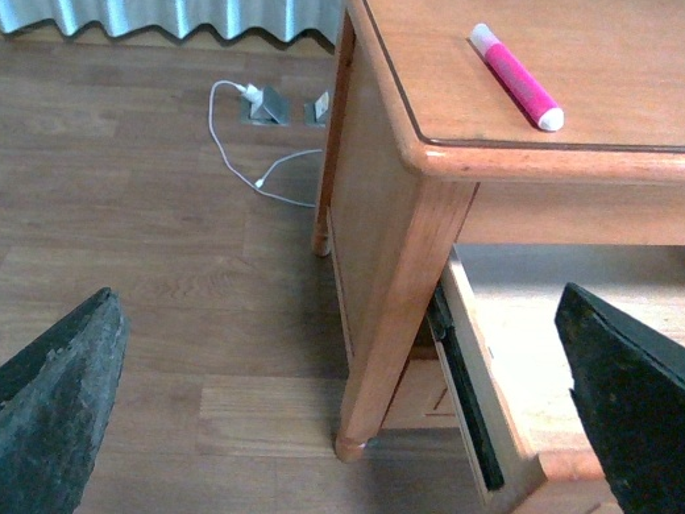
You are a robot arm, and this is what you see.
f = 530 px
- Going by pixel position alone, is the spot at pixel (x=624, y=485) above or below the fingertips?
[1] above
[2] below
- 2
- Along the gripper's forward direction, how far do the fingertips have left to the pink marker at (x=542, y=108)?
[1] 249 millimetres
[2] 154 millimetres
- 1
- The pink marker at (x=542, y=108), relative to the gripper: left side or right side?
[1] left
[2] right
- 2
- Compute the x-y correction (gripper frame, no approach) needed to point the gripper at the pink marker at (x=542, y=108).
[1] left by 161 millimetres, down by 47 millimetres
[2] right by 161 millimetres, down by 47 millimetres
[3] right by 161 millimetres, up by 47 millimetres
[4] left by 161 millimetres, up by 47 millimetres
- 2
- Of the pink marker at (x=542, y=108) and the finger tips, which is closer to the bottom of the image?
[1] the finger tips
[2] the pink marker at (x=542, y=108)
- 1
